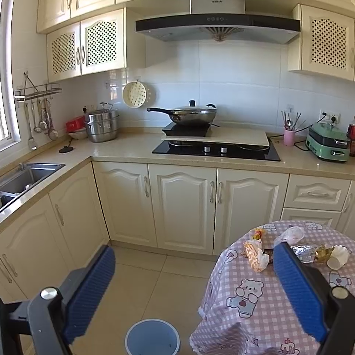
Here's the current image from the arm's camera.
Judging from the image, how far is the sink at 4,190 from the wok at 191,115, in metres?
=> 1.268
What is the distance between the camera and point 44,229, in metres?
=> 1.000
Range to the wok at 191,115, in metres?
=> 1.350
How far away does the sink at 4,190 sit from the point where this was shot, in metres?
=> 1.093
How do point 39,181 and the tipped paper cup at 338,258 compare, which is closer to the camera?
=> tipped paper cup at 338,258
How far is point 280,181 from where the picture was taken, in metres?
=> 1.149
